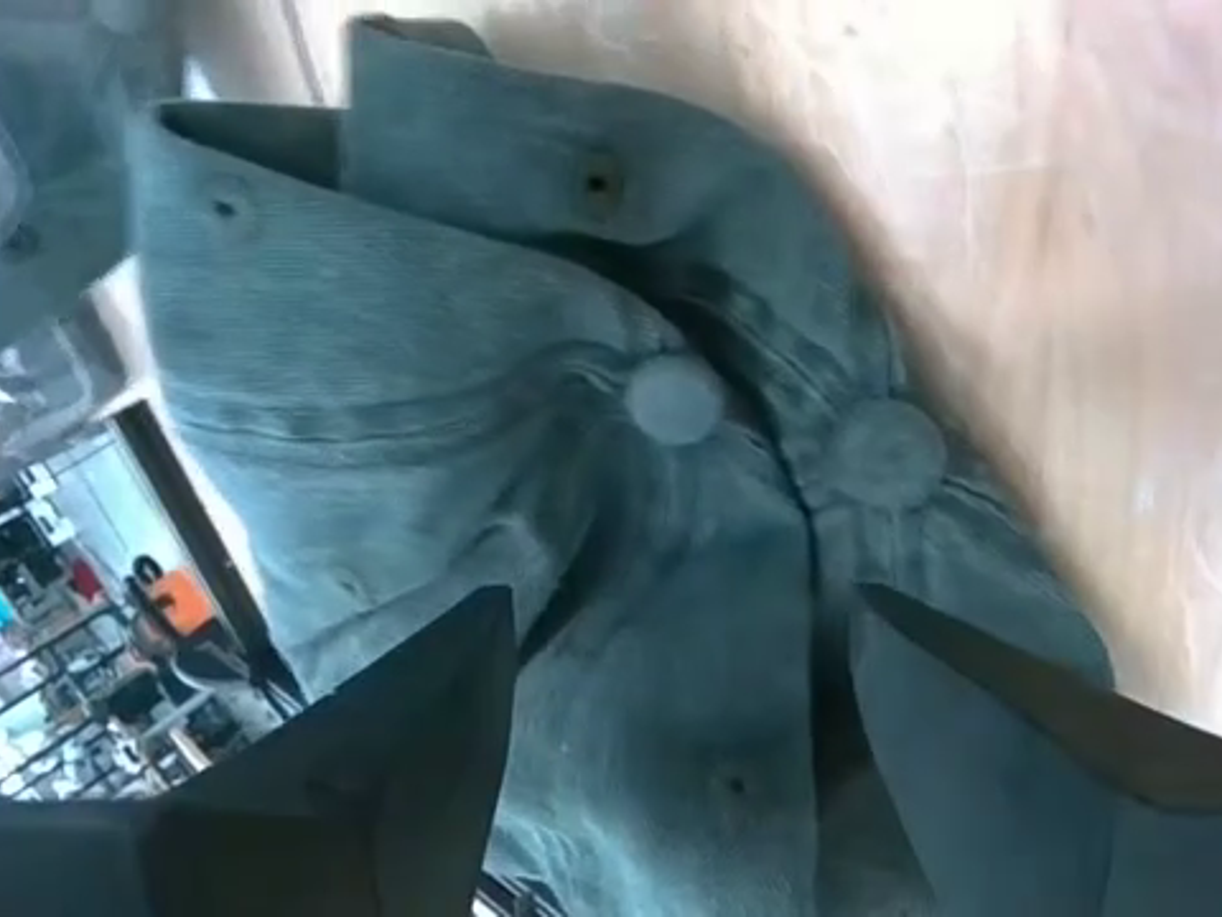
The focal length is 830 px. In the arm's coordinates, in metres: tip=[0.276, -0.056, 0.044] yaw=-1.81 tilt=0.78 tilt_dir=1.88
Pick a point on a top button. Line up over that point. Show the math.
Top button: pixel (889, 457)
Where the gripper would land: (786, 492)
Gap right in the picture: about 0.013 m
Gap up in the picture: about 0.011 m
Picture right, in the arm's axes = (cos(yaw), sin(yaw)) = (cos(-1.81), sin(-1.81)) = (-0.237, -0.972)
Picture up, in the arm's axes = (-sin(yaw), cos(yaw)) = (0.972, -0.237)
Move = gap right * picture right + gap up * picture up = 0.013 * (-0.237, -0.972) + 0.011 * (0.972, -0.237) = (0.008, -0.015) m
Goal = tip + move = (0.276, -0.056) + (0.008, -0.015) = (0.284, -0.071) m
Distance to move = sqrt(0.008^2 + (-0.015)^2) = 0.017 m
Lined up before moving (within 0.02 m)? 0.017 < 0.02, so yes
